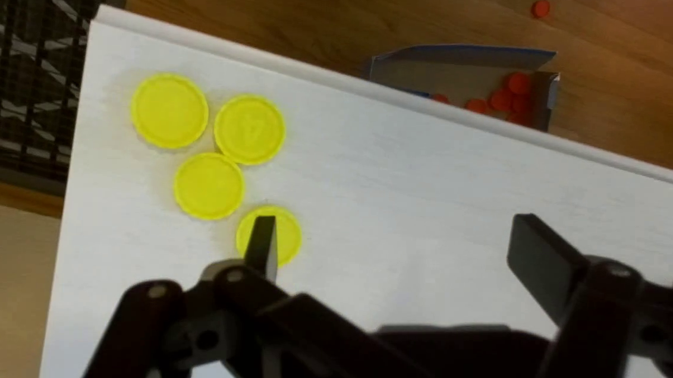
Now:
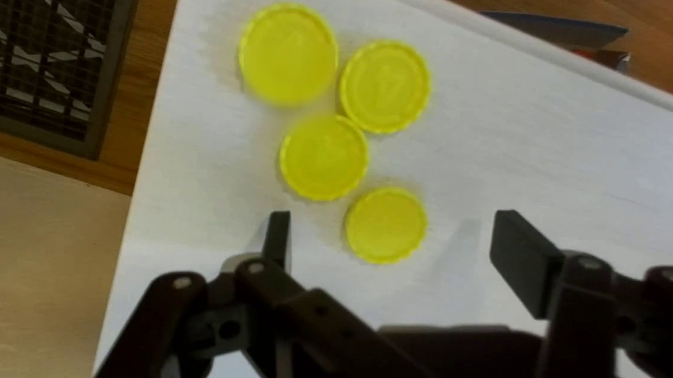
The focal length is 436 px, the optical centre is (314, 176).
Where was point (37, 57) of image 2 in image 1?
[23, 109]
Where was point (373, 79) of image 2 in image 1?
[239, 124]
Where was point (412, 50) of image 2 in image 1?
[266, 101]
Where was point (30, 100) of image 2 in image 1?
[17, 148]
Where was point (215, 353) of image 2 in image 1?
on the gripper
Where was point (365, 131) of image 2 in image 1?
[239, 163]
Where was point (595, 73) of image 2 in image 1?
[423, 107]
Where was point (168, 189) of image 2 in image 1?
[88, 218]
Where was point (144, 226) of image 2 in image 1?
[71, 248]
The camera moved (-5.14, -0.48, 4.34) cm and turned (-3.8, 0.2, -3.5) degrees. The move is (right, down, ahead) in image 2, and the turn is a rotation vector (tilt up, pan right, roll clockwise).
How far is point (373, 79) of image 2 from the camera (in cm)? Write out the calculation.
Same point in image 1: (239, 124)
Lens distortion: small
With the camera's turn undone = (239, 124) rotated by (3.8, -0.2, 3.5) degrees = (241, 90)
Parallax in x = 241 − 373 = -132 px
Pixels from centre = 241 − 314 = -73 px
Depth = (focal length × move right − pixels from centre × move ahead) ÷ parallax = (436 × (-5.14) − (-73) × 4.34) ÷ (-132) = (-2241.04 − (-316.82)) ÷ (-132) = -1924.22 ÷ (-132) = 14.6 cm
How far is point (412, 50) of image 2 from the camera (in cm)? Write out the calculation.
Same point in image 1: (266, 101)
Lens distortion: small
With the camera's turn undone = (266, 101) rotated by (3.8, -0.2, 3.5) degrees = (269, 68)
Parallax in x = 269 − 412 = -143 px
Pixels from centre = 269 − 314 = -45 px
Depth = (focal length × move right − pixels from centre × move ahead) ÷ parallax = (436 × (-5.14) − (-45) × 4.34) ÷ (-143) = (-2241.04 − (-195.3)) ÷ (-143) = -2045.74 ÷ (-143) = 14.3 cm
